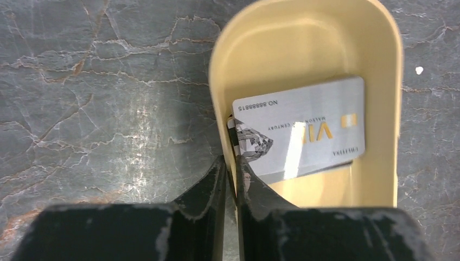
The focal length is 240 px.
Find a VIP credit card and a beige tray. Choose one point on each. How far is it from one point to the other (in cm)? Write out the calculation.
VIP credit card: at (299, 124), depth ≈ 15.1 cm
Beige tray: at (294, 43), depth ≈ 15.5 cm
Difference across the image ≈ 5.4 cm
Depth difference = 15.5 − 15.1 = 0.4 cm
Distance = √(difference across the image² + depth difference²) = √(5.4² + 0.4²) = 5.4 cm
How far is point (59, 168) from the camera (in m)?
0.151
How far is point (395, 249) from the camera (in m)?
0.030
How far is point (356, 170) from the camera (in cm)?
18.0
